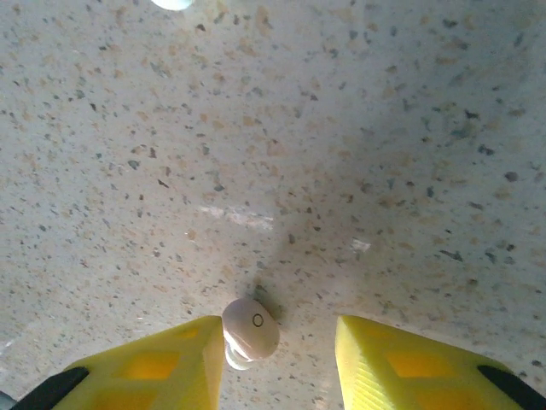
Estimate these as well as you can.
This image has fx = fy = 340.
depth of the speckled tabletop at (384, 129)
Give it in cm. Leave out the unit.
7.5
At what distance from the camera does pixel (402, 94) appear, in cm? Leave out the unit.
7.1
Need depth of pixel (164, 303) from the camera. Give it in cm. Leave out the unit.
13.5
